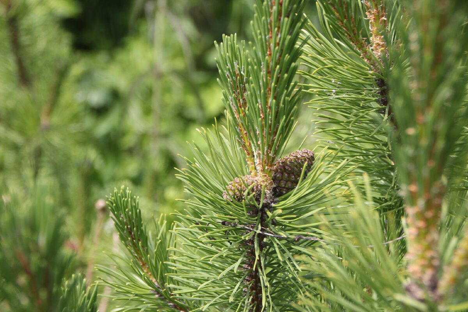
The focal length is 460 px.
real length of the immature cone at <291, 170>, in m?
about 0.032 metres
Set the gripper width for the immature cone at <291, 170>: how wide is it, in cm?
about 1.6 centimetres
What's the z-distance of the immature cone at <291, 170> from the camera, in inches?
about 10.4 inches
